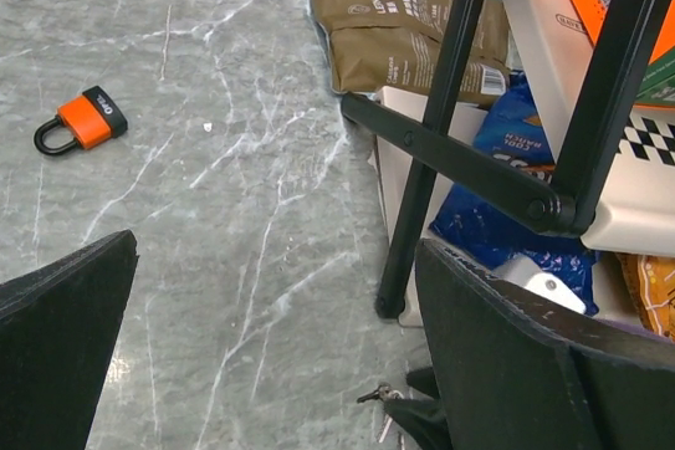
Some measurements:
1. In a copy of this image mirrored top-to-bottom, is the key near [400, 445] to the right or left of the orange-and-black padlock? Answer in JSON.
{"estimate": "right"}
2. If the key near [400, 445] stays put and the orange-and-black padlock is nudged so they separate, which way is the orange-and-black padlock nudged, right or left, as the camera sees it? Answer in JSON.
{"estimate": "left"}
